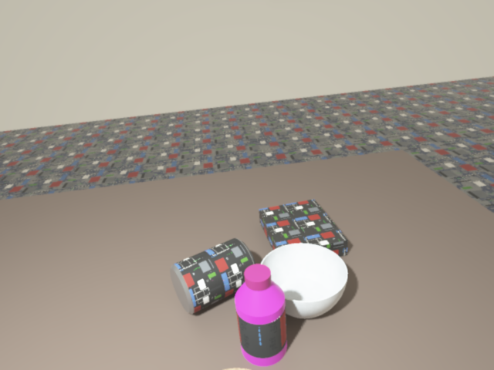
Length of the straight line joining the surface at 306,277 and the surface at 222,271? 14.0 cm.
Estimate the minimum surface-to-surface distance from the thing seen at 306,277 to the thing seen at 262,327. 0.9 cm.
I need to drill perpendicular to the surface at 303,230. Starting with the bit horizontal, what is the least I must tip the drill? 90 degrees.
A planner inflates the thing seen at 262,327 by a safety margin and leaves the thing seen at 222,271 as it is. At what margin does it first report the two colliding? 5.3 cm.
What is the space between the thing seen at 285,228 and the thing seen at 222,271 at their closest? 5.5 cm.
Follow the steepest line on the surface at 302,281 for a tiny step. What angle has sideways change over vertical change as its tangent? 88 degrees.
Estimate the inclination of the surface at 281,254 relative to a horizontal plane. 80 degrees.
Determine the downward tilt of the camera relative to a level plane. 27 degrees.
